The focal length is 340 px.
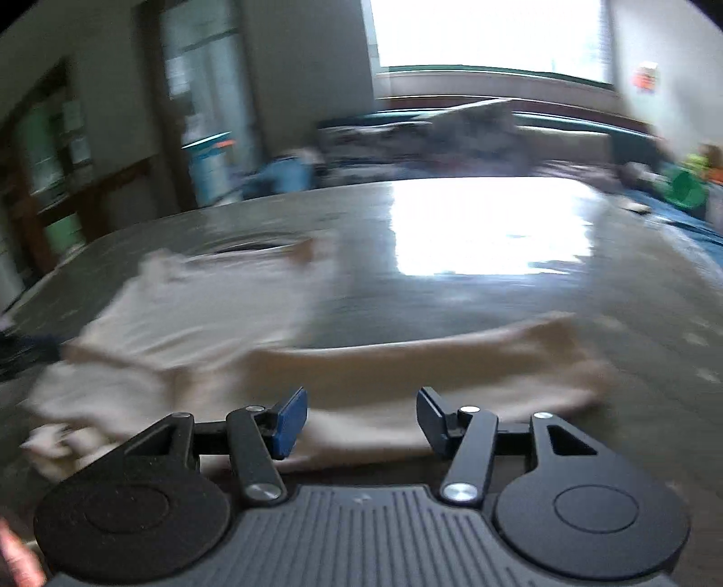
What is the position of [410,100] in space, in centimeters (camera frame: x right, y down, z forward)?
(31.2, -136.4, 183.7)

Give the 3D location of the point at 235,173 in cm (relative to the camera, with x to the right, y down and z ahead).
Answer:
(-144.0, -159.0, 342.4)

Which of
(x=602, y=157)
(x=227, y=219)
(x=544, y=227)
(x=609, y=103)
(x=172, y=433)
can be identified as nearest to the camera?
(x=172, y=433)

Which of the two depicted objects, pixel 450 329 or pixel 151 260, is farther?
pixel 151 260

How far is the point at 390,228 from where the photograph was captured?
411 mm

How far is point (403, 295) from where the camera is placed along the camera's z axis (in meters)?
0.296

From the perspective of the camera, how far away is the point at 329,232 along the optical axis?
1.391ft

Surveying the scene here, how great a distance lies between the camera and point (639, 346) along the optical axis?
0.201m

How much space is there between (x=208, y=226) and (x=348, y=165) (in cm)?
126.6

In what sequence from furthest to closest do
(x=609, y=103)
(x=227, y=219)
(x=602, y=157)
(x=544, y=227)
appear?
(x=609, y=103), (x=602, y=157), (x=227, y=219), (x=544, y=227)

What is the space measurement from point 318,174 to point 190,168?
1.297 meters

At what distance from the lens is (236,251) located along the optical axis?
424 millimetres

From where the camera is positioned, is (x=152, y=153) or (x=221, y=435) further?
(x=152, y=153)

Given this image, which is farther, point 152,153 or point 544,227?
point 152,153

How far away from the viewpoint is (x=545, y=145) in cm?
147.2

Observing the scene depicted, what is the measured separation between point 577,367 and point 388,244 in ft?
0.811

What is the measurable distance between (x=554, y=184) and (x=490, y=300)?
16.60 inches

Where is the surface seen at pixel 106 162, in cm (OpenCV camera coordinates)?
(-205.3, -120.9, 192.4)

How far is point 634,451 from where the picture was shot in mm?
139

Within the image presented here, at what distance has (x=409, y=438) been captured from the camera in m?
0.173

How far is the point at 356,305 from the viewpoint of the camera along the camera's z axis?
0.291m

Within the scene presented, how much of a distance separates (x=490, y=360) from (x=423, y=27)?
9.089 ft

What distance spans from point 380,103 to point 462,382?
1976mm
